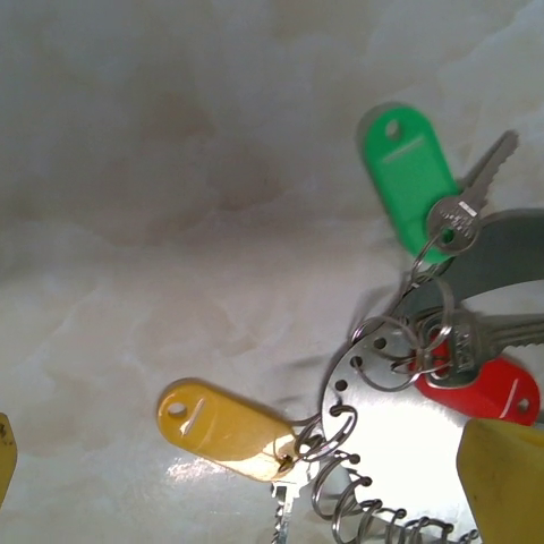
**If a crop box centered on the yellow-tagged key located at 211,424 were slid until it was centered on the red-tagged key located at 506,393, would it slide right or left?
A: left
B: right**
B: right

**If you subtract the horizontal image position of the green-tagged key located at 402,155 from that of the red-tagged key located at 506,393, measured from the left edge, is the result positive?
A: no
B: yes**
B: yes

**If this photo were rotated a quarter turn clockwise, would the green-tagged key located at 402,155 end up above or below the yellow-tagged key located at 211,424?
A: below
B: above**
A: below

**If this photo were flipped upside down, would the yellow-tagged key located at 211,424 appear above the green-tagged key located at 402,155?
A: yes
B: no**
A: yes

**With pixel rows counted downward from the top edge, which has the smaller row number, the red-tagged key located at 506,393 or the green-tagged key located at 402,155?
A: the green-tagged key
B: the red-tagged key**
A: the green-tagged key

